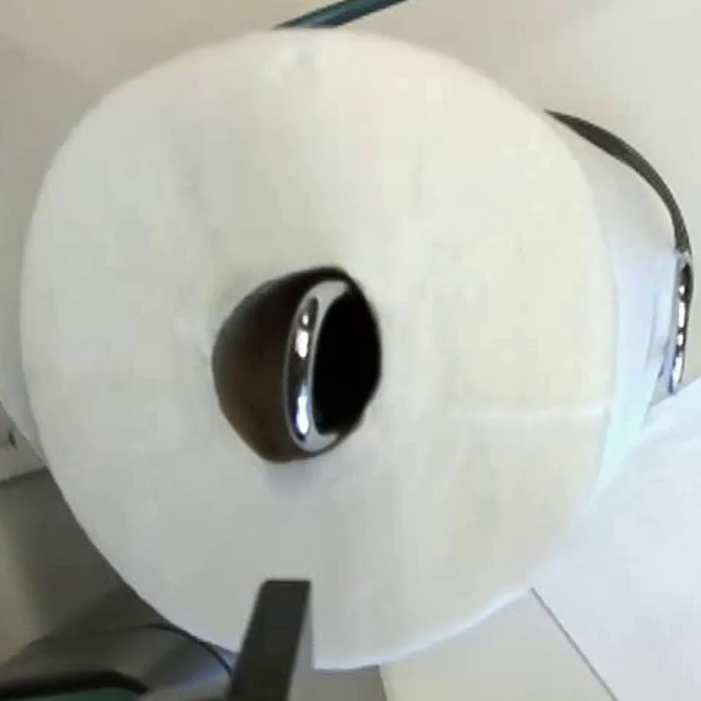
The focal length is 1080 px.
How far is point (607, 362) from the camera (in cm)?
22.5
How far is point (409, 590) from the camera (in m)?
0.250
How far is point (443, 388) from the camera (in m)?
0.237
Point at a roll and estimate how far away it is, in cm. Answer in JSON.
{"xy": [349, 307], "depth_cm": 23.3}
